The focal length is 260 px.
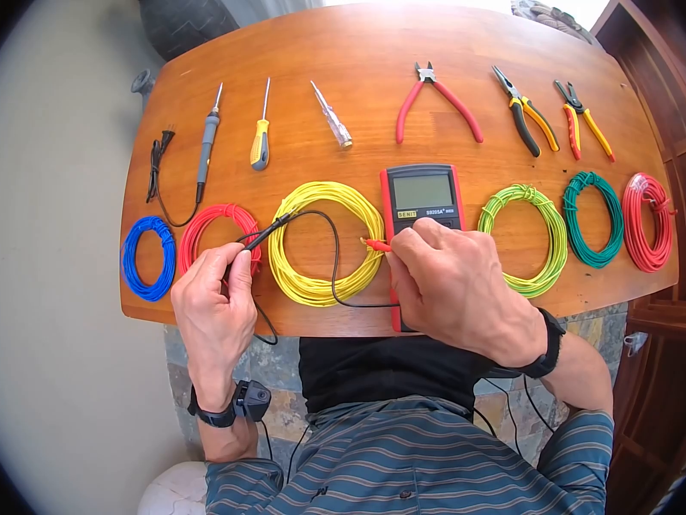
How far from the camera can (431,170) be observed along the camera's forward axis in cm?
26.3

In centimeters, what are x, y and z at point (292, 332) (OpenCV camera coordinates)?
(-6.3, 9.3, 31.2)

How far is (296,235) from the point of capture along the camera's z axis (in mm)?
320

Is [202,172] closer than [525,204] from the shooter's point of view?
No

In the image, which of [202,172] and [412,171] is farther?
[202,172]

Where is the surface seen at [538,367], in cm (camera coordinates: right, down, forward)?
(17.4, 9.8, 17.1)

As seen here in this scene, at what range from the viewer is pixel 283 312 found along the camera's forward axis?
315mm

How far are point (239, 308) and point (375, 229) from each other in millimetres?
165

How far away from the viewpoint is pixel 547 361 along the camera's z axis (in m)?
0.166

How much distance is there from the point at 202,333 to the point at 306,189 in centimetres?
19.7

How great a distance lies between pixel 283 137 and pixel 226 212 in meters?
0.128

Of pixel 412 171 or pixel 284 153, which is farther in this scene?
pixel 284 153

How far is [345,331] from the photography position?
308 mm

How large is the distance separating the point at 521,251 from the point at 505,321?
0.484 ft

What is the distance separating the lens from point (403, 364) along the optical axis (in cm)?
44.3

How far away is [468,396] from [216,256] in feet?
1.557

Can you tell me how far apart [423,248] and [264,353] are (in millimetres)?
1067

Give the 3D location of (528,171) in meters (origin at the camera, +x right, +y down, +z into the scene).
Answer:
(0.249, -0.115, 0.275)

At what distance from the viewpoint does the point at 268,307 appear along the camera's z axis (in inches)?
12.49

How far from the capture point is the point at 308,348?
503 millimetres

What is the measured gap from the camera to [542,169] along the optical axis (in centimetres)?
27.1
